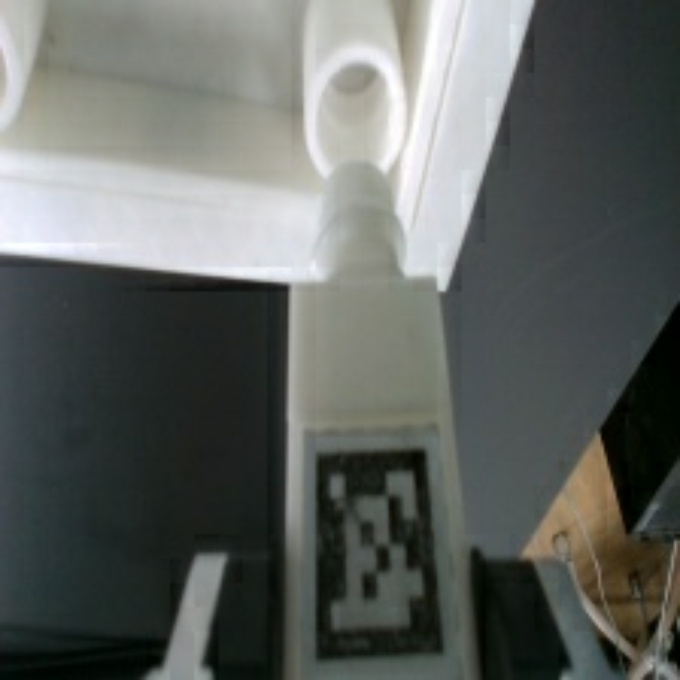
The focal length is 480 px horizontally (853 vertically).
Between the spot at pixel column 639, row 481 and the spot at pixel column 80, row 201, the one that lies farther from the camera is the spot at pixel column 639, row 481.
Of the spot at pixel column 465, row 283 and the spot at pixel column 10, row 229, the one with the larger depth is the spot at pixel column 465, row 283.
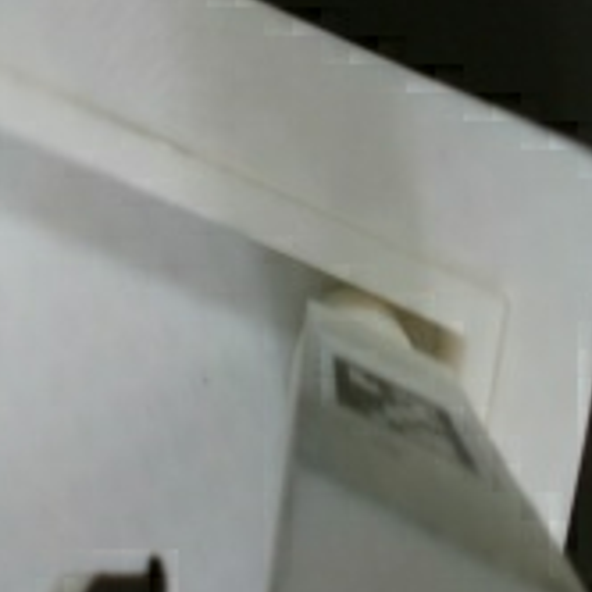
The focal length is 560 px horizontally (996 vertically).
Between the spot at pixel column 62, row 190 and the spot at pixel column 547, row 590, the one that lies farther from the camera is the spot at pixel column 62, row 190.
Of the spot at pixel column 98, row 301 and the spot at pixel column 158, row 144, the one with the larger depth is the spot at pixel column 98, row 301.
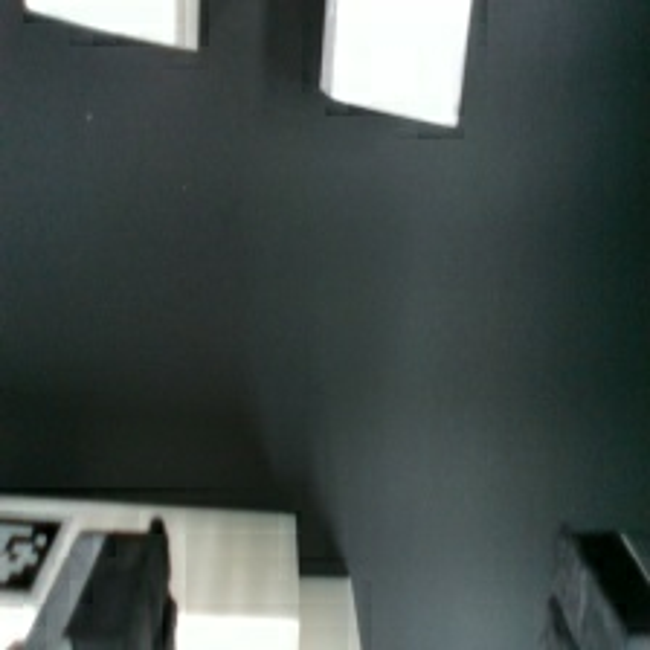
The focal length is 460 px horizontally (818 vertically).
Between the spot at pixel column 30, row 94 and the spot at pixel column 503, row 346, the one that lies farther from the camera is the spot at pixel column 503, row 346.
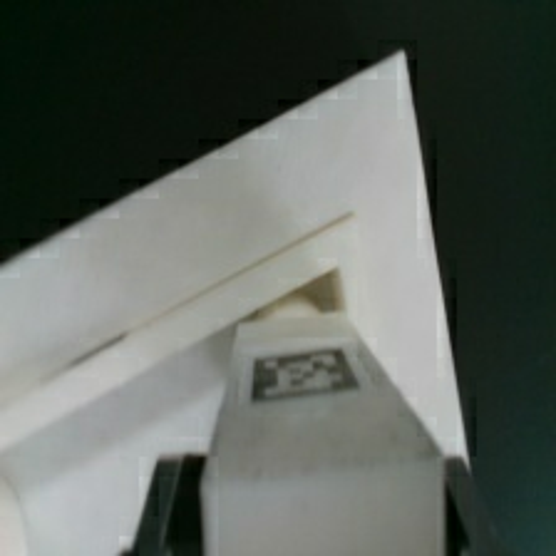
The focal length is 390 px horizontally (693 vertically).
Between the spot at pixel column 246, row 214 and the spot at pixel column 465, row 50, the one that lies farther from the camera is the spot at pixel column 465, row 50.
